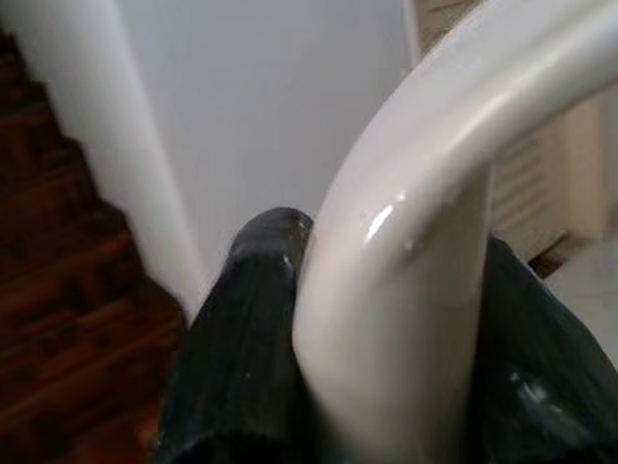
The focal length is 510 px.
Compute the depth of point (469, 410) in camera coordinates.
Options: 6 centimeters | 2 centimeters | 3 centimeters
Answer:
6 centimeters
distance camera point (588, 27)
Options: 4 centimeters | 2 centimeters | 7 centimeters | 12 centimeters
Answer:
7 centimeters
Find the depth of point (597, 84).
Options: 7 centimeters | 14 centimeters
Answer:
7 centimeters
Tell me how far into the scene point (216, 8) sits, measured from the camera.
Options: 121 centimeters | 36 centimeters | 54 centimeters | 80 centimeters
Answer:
80 centimeters
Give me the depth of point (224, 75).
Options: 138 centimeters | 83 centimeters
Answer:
83 centimeters
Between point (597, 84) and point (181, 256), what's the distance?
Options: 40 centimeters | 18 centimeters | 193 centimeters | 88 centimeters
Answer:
88 centimeters
